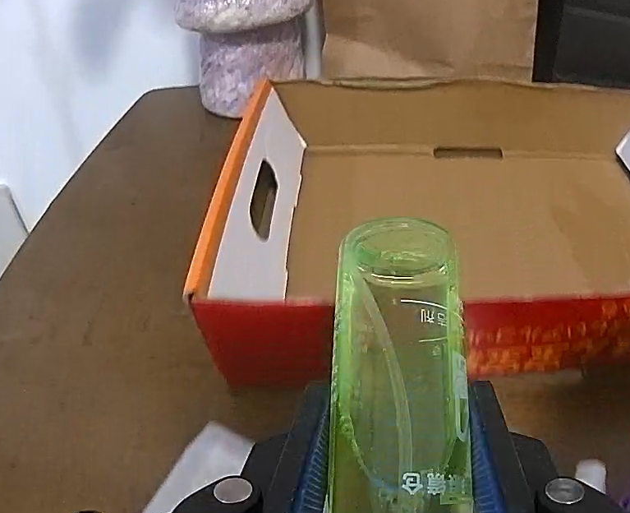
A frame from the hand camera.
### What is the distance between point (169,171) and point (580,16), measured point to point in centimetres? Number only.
36.8

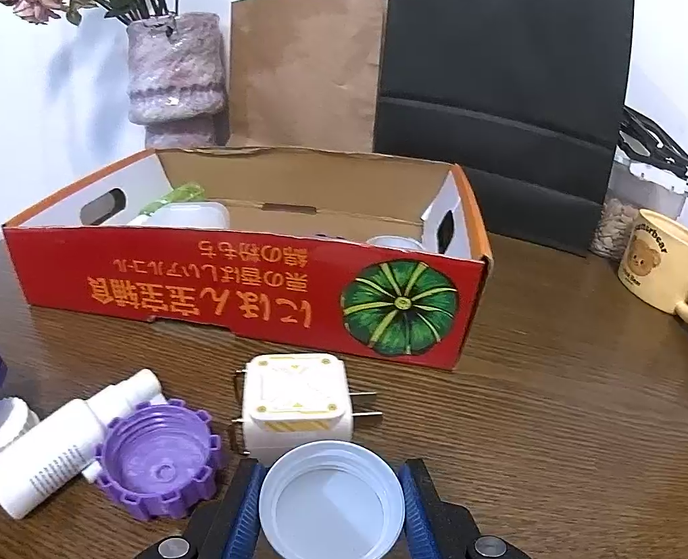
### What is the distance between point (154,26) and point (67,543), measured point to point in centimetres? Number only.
51.4

